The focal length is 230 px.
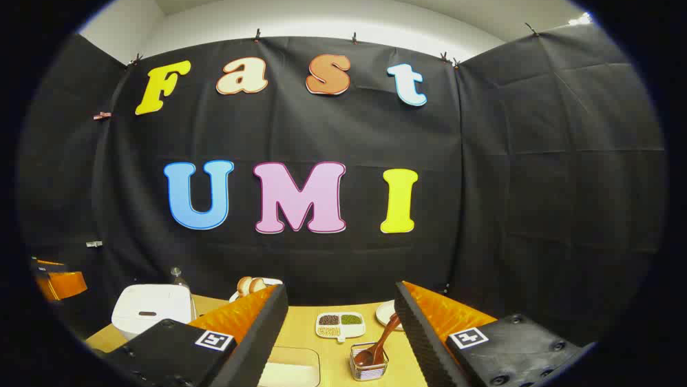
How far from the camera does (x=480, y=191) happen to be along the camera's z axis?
2.968 ft

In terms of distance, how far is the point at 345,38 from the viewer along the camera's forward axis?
3.094ft

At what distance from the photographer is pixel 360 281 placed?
0.883 meters

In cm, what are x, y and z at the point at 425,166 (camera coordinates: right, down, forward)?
(37.7, -14.0, 95.9)

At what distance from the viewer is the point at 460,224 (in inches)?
39.09

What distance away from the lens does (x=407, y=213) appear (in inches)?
36.76

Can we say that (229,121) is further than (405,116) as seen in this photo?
No

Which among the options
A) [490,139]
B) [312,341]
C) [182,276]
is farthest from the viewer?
[490,139]

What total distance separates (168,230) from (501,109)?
162.4cm

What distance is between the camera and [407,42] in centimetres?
101.8

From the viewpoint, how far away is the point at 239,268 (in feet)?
2.585

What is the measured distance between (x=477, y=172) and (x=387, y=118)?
20.75 inches

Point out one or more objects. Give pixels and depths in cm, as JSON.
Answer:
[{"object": "wooden spoon", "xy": [376, 350], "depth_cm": 36.9}]

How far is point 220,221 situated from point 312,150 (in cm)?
49.7

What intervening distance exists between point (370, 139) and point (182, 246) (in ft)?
3.150

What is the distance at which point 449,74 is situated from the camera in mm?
1025

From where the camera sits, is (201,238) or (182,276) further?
(201,238)

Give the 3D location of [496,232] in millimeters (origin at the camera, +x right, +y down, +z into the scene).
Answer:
(684, 202, 799)
